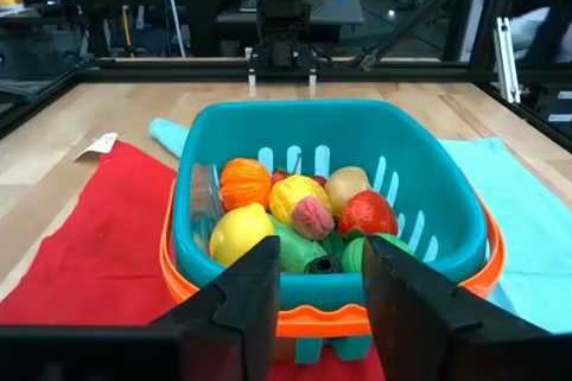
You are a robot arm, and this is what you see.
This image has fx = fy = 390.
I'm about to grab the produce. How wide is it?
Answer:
3.0 centimetres.
